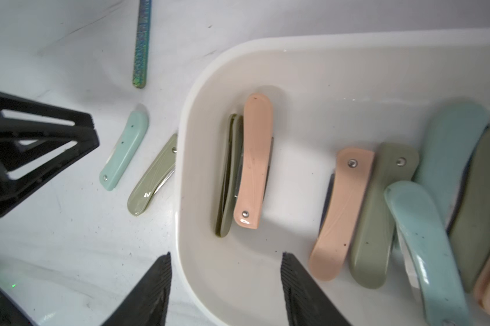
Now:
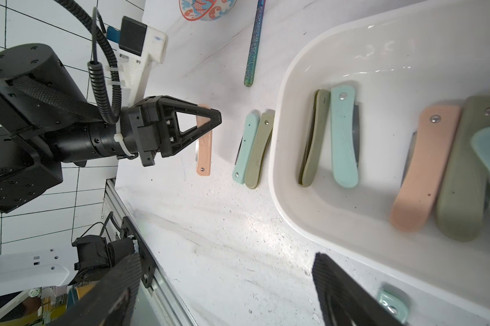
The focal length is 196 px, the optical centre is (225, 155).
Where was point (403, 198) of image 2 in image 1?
[321, 247]
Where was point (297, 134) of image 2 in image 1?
[208, 173]
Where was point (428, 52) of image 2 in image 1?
[350, 85]
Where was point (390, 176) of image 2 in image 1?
[308, 219]
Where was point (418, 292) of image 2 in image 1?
out of view
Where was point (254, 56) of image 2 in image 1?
[145, 44]
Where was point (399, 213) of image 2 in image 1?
[317, 263]
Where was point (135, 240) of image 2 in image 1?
out of view
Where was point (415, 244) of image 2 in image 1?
[331, 295]
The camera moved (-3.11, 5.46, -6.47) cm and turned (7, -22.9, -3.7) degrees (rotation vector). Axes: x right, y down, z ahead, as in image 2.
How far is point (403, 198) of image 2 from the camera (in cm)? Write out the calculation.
In image 1: (321, 247)
Lens distortion: small, but non-square pixels can throw off triangulation
Estimated depth ≈ 16.7 cm
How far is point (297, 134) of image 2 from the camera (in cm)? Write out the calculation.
In image 1: (208, 173)
Lens distortion: small
Corrected for the turn = (208, 173) rotated by (-7, 22.9, 3.7) degrees = (287, 201)
Shift in y = 201 - 134 = 67 px
Pixels from centre = 201 - 155 = 46 px
Depth = (focal length × move down - pixels from centre × move ahead) / shift = (196 × 5.46 - 46 × (-6.47)) / 67 = (1070.16 - (-297.62)) / 67 = 1367.78 / 67 = 20.4 cm
